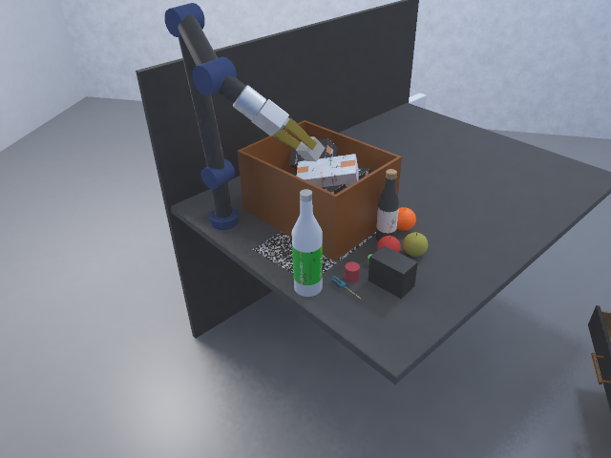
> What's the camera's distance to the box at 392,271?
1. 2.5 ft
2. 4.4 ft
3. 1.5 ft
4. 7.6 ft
2.
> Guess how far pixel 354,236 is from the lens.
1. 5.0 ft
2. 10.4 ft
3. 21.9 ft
1.
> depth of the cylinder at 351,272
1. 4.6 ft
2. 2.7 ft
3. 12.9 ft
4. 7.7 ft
1.
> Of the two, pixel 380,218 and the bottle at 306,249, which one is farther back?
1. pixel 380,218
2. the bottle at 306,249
1.
